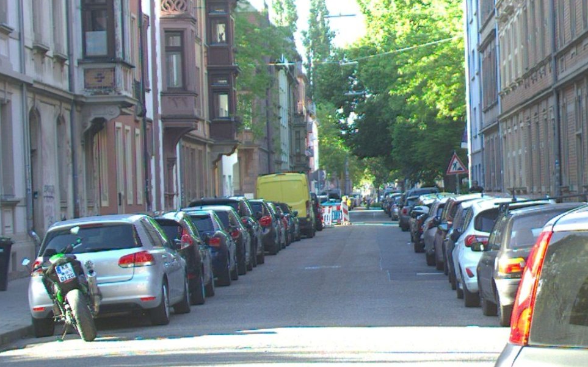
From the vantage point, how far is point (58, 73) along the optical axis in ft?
147

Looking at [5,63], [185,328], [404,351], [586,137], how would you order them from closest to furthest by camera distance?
1. [404,351]
2. [185,328]
3. [5,63]
4. [586,137]

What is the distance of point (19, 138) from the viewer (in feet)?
131

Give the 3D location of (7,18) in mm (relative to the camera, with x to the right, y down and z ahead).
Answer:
(-5273, -3031, 38979)

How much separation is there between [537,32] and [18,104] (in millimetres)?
32592

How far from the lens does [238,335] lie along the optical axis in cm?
2381

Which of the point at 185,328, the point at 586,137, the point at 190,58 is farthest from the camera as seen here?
the point at 190,58

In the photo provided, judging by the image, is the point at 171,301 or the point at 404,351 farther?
the point at 171,301

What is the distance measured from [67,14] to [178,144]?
2235cm

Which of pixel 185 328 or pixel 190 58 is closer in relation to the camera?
pixel 185 328

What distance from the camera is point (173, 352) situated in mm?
21135

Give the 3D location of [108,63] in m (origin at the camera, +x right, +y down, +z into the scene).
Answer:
(-4.43, -2.86, 50.42)

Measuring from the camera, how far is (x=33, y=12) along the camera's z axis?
41.9 m

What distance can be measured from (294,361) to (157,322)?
7.97m

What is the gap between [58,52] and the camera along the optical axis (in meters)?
44.8

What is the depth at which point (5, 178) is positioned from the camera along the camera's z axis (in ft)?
125

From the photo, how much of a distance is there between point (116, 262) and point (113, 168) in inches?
1019

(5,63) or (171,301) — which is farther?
(5,63)

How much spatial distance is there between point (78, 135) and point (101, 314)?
77.7ft

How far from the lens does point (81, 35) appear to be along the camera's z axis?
4850 centimetres

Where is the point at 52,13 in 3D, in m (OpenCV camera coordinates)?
(-5.05, -3.53, 44.13)

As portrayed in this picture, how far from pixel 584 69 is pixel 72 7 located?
1394cm

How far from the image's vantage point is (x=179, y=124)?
68.6 m
